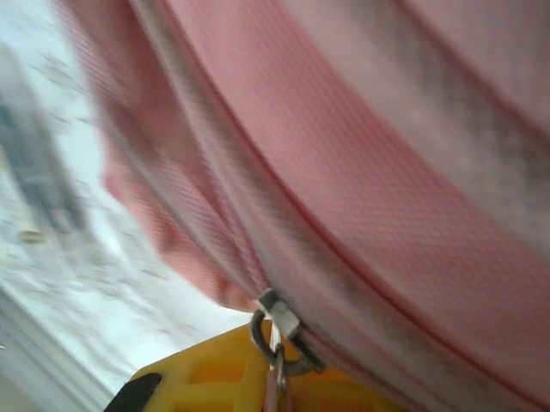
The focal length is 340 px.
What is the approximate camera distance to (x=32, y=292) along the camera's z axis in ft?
0.877

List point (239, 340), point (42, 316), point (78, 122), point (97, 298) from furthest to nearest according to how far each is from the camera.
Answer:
point (42, 316), point (97, 298), point (78, 122), point (239, 340)

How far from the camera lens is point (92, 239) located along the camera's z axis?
0.207 metres

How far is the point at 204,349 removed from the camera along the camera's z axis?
2.86 inches

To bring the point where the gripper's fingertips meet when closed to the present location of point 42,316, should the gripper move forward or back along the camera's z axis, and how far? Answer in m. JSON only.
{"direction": "forward", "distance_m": 0.180}

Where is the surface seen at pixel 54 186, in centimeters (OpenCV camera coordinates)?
(-13.1, -1.3, 20.0)

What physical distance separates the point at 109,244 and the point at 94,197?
0.096 feet

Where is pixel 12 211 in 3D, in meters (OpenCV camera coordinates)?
(-0.156, 0.002, 0.199)

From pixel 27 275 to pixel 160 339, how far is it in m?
0.132

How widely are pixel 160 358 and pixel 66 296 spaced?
0.088 meters

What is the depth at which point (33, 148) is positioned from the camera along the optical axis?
19.4cm

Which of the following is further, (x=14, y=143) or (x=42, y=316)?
(x=42, y=316)

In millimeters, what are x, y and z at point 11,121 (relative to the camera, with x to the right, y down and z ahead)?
(-150, -50, 191)

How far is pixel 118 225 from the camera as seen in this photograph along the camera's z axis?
192 mm

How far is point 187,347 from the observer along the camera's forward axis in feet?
0.663

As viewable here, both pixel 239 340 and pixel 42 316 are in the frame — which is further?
pixel 42 316

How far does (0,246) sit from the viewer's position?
26.3cm

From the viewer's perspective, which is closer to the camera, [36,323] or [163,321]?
[163,321]

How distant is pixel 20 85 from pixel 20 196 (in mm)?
62

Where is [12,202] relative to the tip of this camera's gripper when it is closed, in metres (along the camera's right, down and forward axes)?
(-0.154, -0.039, 0.103)

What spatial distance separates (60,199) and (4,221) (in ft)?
0.276

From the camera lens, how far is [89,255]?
214mm

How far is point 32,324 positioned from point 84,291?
0.098 metres

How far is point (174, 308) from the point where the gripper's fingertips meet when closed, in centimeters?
12.0

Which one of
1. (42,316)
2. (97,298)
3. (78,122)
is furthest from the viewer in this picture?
(42,316)

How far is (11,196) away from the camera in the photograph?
194 millimetres

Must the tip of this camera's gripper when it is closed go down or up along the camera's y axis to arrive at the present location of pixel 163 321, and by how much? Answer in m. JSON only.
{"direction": "down", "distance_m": 0.033}
